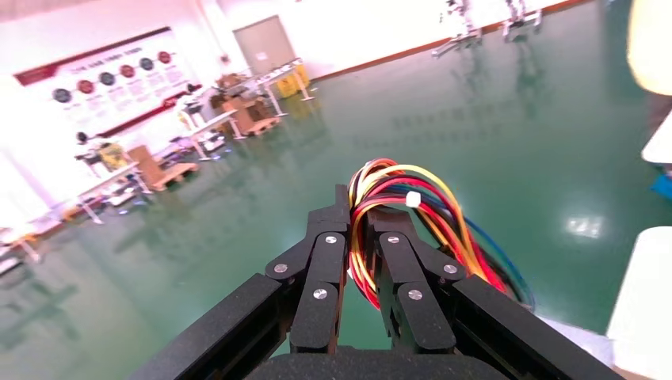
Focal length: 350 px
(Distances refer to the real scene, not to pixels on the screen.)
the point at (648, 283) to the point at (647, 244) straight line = 9.5 centimetres
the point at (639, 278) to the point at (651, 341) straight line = 13.8 centimetres
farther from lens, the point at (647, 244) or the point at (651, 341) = the point at (647, 244)
